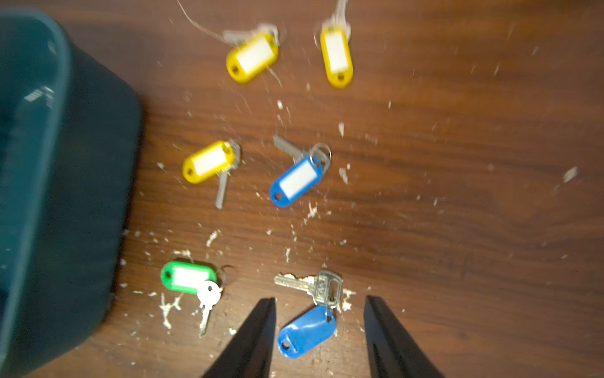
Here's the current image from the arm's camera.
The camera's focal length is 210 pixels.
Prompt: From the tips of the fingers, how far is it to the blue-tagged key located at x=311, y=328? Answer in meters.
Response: approx. 0.076 m

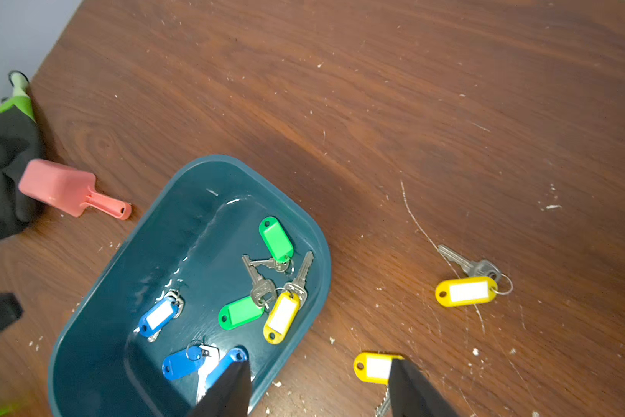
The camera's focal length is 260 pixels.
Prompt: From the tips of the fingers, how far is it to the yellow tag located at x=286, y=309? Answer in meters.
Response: approx. 0.156 m

